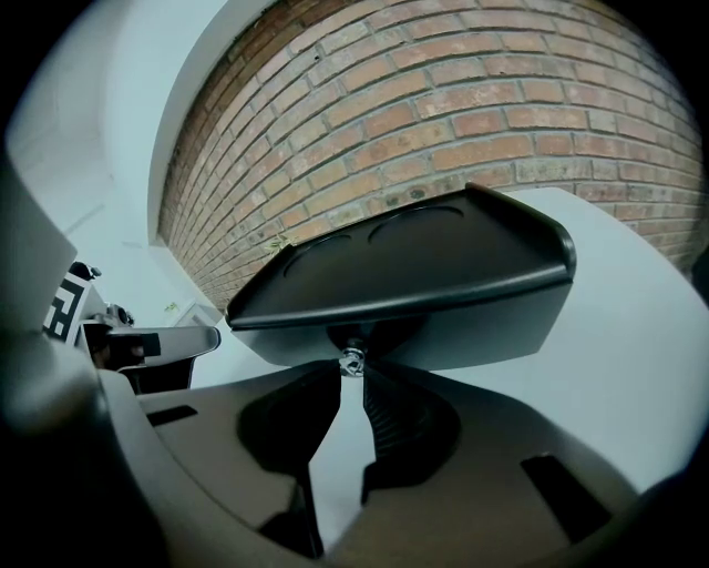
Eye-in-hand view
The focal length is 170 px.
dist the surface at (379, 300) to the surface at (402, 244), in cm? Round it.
~5 centimeters
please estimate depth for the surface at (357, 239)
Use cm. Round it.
15 centimeters.
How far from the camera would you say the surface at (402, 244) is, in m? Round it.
Somewhere near 0.12 meters.
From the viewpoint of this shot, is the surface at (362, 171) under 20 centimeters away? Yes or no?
no
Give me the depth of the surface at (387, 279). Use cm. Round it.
Maybe 9 centimeters.
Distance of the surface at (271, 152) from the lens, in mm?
About 369 millimeters from the camera.
